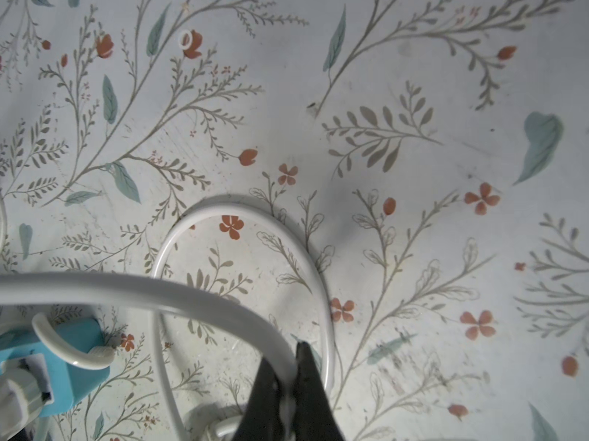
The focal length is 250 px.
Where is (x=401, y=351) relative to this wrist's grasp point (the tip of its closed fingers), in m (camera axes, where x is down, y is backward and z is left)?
(0.014, -0.033, -0.056)

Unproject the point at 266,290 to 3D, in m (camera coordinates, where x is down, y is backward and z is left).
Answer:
(0.039, -0.149, 0.017)

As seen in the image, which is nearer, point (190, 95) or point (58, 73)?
point (190, 95)

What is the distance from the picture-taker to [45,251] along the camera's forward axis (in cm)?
20.7

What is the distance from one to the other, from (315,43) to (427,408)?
183 mm

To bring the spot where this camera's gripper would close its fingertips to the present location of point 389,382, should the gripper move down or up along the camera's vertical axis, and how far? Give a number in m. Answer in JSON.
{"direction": "down", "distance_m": 0.031}

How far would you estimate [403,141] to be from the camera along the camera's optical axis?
0.119 metres

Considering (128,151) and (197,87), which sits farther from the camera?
(128,151)

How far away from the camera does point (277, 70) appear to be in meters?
0.132

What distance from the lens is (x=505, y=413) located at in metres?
0.118

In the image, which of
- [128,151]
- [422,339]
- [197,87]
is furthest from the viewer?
[128,151]

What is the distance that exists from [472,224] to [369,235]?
46 mm

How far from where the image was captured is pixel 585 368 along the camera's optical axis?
0.352 ft

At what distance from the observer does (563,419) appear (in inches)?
4.39

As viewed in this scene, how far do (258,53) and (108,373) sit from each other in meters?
0.243

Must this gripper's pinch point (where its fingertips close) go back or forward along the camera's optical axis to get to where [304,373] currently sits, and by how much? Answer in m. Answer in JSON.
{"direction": "back", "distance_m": 0.019}

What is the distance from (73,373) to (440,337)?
0.760ft

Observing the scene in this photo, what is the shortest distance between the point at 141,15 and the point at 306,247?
17.2cm

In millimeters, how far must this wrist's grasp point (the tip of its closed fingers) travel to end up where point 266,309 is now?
56

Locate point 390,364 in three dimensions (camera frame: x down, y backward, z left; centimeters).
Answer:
(7.0, -13.1, -5.0)

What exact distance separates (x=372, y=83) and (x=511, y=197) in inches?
3.07

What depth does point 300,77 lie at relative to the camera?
0.425ft

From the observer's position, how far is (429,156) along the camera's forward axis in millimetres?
116

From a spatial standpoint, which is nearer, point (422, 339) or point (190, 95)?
point (422, 339)

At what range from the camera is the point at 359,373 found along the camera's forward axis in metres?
0.137

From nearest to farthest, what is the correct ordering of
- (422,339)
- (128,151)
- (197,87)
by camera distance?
(422,339) → (197,87) → (128,151)

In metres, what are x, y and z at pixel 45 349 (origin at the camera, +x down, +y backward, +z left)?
(0.081, -0.164, 0.167)
